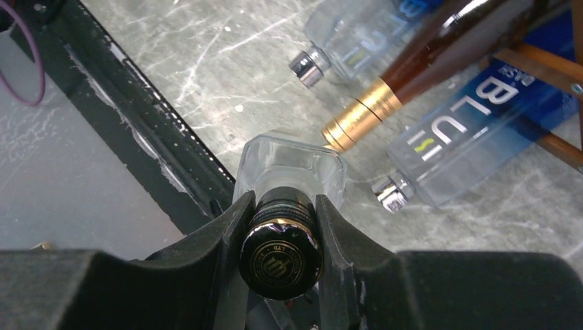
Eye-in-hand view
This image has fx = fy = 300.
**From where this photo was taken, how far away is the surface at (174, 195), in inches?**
around 17.1 inches

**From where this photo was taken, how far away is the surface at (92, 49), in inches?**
around 17.6 inches

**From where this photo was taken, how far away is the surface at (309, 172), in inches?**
around 6.9 inches

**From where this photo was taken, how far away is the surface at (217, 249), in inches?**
around 3.2 inches

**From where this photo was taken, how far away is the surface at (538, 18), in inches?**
around 7.6 inches

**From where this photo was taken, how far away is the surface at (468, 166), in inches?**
around 10.3 inches

